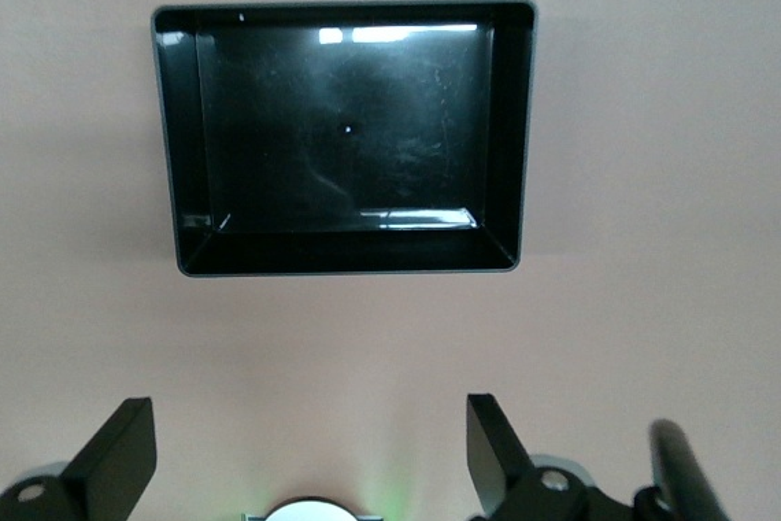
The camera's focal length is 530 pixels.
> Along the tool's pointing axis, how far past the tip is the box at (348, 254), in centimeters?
Approx. 38.0 cm.
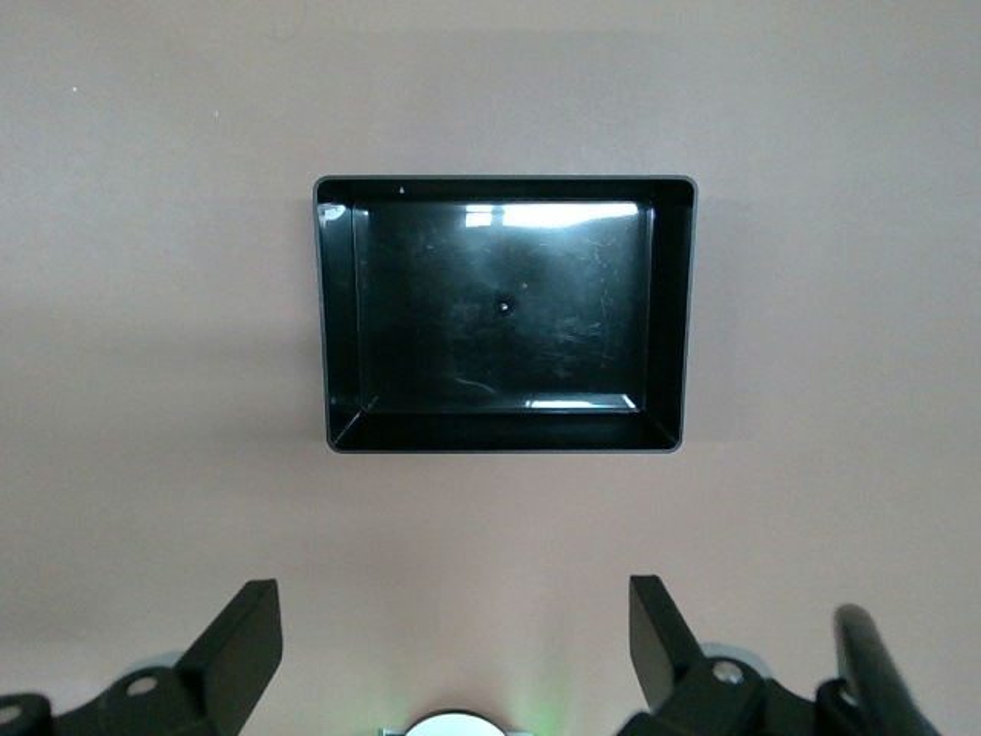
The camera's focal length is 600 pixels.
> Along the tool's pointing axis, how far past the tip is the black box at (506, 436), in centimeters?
Approx. 41.6 cm.
